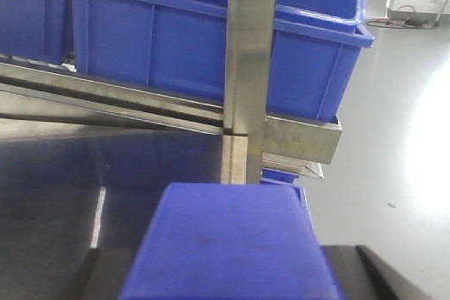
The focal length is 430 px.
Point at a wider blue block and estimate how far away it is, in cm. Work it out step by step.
Pixel: (230, 296)
Endpoints: (125, 283), (335, 283)
Size in the image = 335 - 125 = 210 px
Physical size ~ 3.8 cm
Distance from the camera = focal length * physical size / size in the image = 430 * 3.8 / 210 = 7.8 cm
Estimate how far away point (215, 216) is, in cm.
10.1
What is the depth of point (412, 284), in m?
0.093
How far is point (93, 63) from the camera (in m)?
0.698
